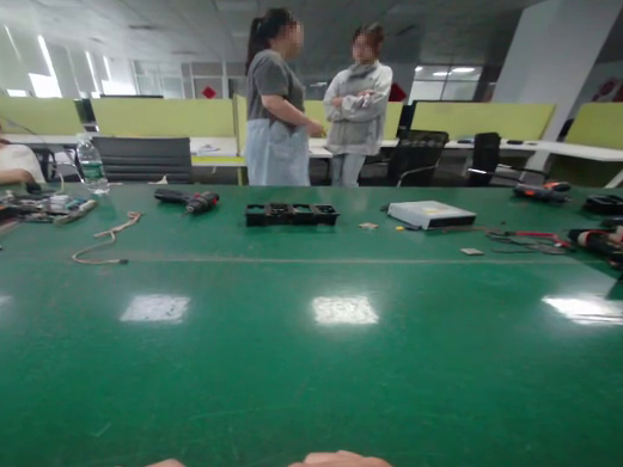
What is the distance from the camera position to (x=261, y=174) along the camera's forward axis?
2218 mm

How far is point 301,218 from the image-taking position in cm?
98.4

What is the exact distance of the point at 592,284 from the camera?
2.373ft

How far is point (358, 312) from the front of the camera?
0.540 meters

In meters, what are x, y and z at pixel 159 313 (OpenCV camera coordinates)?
(-0.216, 0.150, 0.498)

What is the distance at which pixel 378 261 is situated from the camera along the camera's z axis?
29.73 inches

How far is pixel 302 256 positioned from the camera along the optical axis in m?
0.764

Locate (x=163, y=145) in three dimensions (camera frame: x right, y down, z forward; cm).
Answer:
(-75.3, -58.0, 196.9)

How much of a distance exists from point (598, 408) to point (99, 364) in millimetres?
540

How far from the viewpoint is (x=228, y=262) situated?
71.0 centimetres

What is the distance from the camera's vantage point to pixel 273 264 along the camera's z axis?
27.82 inches

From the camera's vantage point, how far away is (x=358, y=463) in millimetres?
215

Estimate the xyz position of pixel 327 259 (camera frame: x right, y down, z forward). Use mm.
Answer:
(32, 71, 754)
